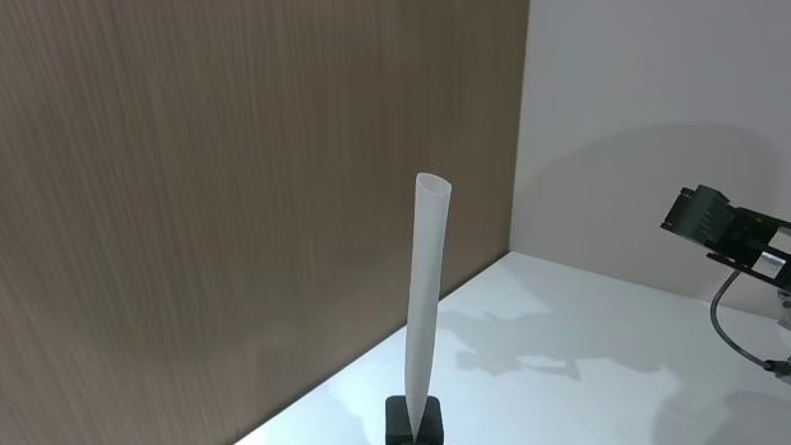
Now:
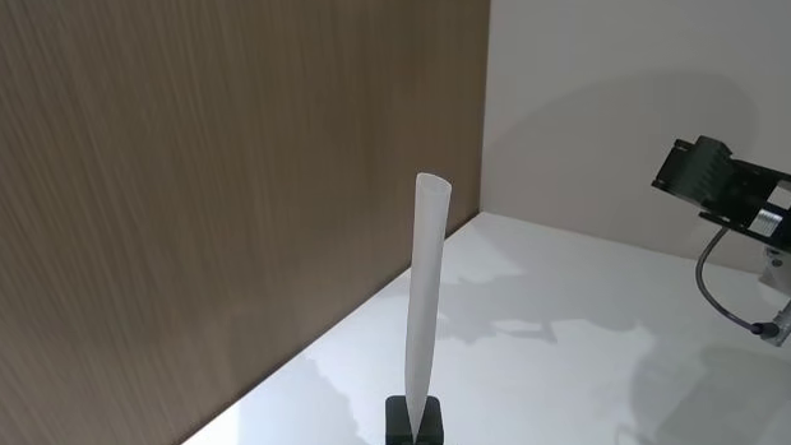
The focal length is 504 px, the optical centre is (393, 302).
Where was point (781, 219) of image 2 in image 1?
[784, 263]
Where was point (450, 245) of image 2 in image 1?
[481, 281]
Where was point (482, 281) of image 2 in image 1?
[510, 317]
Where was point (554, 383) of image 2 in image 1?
[577, 418]
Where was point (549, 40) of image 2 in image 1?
[580, 92]
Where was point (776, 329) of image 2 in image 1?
[789, 367]
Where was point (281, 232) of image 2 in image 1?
[321, 262]
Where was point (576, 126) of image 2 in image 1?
[605, 173]
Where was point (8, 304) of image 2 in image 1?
[82, 314]
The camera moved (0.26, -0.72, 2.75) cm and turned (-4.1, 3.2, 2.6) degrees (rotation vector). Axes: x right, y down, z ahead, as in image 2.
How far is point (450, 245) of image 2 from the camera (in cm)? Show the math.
Same point in image 1: (481, 281)
Lens distortion: small
With the camera's turn undone = (481, 281) rotated by (4.1, -3.2, -2.6) degrees = (451, 242)
Shift in y = 242 - 245 = -3 px, too small to triangulate
Estimated depth ~ 75.3 cm
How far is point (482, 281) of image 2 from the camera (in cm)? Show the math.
Same point in image 1: (510, 317)
Lens distortion: small
With the camera's turn undone = (510, 317) rotated by (4.1, -3.2, -2.6) degrees = (481, 276)
Shift in y = 276 - 281 = -5 px, too small to triangulate
Estimated depth ~ 66.7 cm
